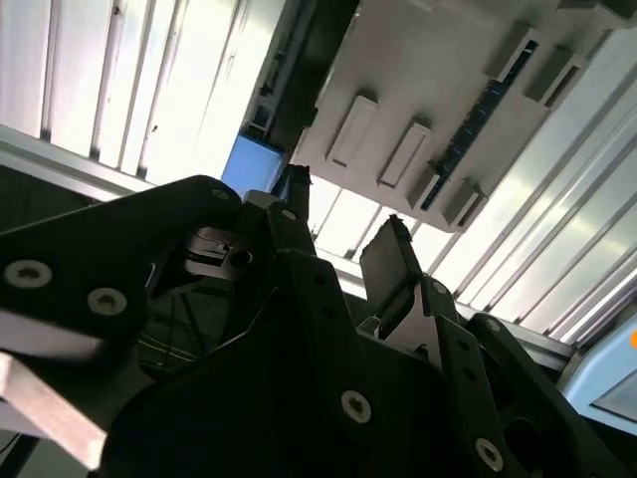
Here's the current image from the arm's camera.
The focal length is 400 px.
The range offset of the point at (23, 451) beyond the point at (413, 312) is 86 centimetres.
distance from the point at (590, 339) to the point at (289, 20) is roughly 46 centimetres
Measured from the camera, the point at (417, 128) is 30 centimetres away.
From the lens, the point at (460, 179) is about 33 centimetres away.
